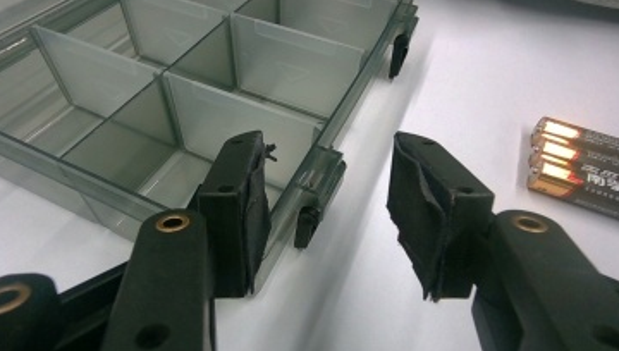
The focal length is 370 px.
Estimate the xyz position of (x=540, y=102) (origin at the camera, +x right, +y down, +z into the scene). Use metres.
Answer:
(0.132, -0.042, 0.214)

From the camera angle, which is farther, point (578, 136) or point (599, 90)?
point (599, 90)

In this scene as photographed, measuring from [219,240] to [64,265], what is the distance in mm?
89

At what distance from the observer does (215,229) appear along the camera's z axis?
0.075 metres

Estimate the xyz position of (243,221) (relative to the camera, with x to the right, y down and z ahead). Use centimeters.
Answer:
(-1.4, 0.9, 7.7)

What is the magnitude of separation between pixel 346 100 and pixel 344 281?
65mm

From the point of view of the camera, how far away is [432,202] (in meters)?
0.081

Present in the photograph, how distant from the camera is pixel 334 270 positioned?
137mm

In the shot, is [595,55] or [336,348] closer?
[336,348]

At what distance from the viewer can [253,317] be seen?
124mm

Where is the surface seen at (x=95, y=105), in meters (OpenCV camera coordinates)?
(-0.098, -0.032, 0.169)

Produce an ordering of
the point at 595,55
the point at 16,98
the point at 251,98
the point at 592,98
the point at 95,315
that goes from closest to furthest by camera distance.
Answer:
the point at 95,315
the point at 16,98
the point at 251,98
the point at 592,98
the point at 595,55

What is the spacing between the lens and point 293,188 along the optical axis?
0.104 metres

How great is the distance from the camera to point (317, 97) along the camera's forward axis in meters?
0.178

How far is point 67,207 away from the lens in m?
0.140

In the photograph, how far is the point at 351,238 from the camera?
0.147m

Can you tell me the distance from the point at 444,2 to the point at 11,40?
274 millimetres

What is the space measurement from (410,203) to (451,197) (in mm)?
19

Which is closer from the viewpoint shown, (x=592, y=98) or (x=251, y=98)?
(x=251, y=98)

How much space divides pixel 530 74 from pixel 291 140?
180 mm

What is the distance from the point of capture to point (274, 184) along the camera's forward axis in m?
0.157

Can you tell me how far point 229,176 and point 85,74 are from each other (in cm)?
11.6

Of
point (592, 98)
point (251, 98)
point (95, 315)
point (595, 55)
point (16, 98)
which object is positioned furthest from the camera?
point (595, 55)
